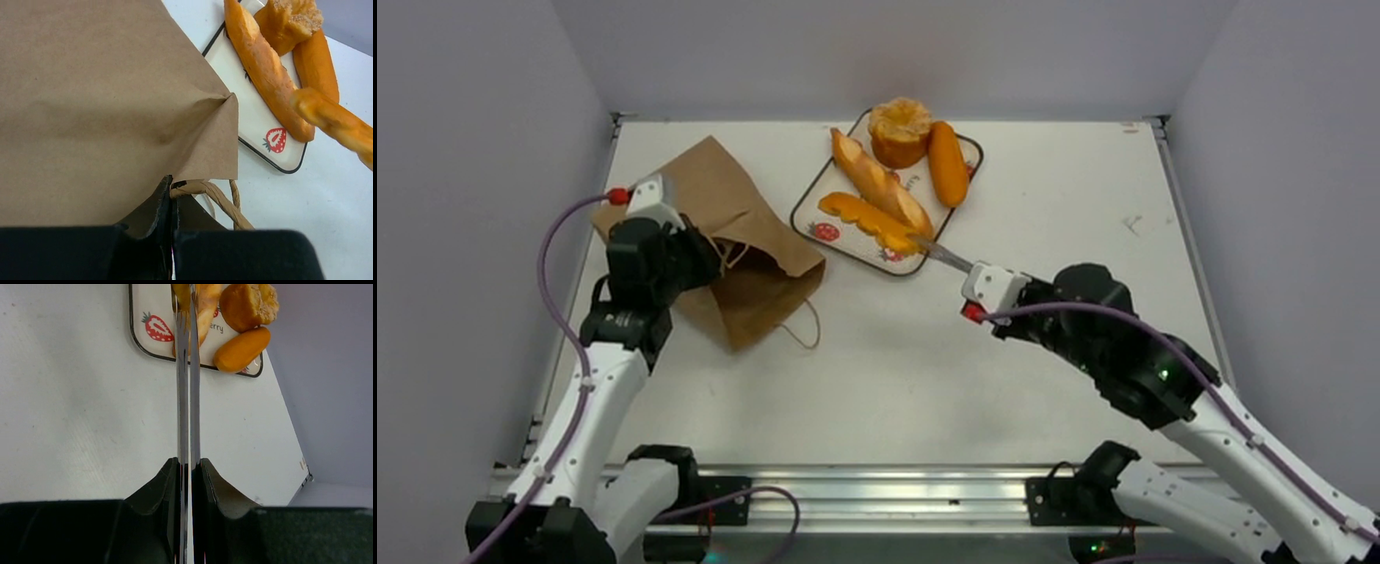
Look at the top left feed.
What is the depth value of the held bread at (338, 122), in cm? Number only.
21.9
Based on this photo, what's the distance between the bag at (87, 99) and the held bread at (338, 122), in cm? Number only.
24.3
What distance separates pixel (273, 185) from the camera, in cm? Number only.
40.4
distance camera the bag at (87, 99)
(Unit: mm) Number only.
214
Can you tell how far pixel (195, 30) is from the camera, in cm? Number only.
41.1
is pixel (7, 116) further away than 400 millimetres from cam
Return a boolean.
false
